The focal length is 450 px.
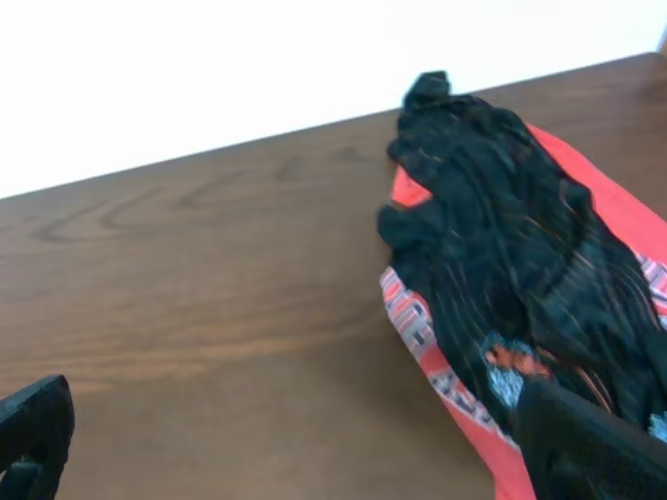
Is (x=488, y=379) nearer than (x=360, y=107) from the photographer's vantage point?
Yes

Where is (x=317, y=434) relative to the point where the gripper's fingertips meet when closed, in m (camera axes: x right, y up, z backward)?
(-0.005, -0.121, -0.286)

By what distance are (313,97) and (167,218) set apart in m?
0.256

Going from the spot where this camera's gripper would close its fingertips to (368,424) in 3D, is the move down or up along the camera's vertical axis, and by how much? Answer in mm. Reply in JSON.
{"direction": "down", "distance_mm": 112}

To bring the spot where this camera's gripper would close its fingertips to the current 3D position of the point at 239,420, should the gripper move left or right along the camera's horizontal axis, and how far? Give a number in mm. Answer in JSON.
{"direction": "left", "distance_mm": 74}

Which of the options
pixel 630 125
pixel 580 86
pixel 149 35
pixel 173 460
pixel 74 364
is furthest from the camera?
pixel 580 86

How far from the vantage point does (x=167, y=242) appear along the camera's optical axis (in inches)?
21.24

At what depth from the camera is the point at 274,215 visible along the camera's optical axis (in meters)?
0.549

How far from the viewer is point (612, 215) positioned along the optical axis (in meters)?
0.465

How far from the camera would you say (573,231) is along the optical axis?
0.444 metres

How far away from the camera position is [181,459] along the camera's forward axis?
375 mm

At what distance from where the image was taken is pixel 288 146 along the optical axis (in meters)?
0.632

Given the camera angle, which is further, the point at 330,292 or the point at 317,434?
the point at 330,292

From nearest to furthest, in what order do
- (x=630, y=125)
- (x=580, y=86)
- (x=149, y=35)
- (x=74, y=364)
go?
1. (x=74, y=364)
2. (x=149, y=35)
3. (x=630, y=125)
4. (x=580, y=86)

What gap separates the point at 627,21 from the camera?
624 millimetres

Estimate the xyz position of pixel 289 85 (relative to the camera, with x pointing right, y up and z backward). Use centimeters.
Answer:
(-5.9, 21.9, -59.7)

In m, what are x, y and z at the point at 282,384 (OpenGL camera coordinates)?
(-0.047, -0.123, -0.411)

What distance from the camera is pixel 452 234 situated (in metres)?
0.446

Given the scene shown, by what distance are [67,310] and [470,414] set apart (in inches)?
17.07

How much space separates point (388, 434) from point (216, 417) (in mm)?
151

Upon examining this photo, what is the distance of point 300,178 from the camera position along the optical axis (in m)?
0.586

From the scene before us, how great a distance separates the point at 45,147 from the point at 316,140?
37.9 cm

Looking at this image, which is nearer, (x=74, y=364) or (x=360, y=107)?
(x=74, y=364)

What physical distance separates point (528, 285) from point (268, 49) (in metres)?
0.403

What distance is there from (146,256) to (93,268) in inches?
2.67

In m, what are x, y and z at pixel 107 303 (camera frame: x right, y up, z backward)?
(-0.256, -0.061, -0.489)

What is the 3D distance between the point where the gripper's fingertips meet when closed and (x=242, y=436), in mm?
323
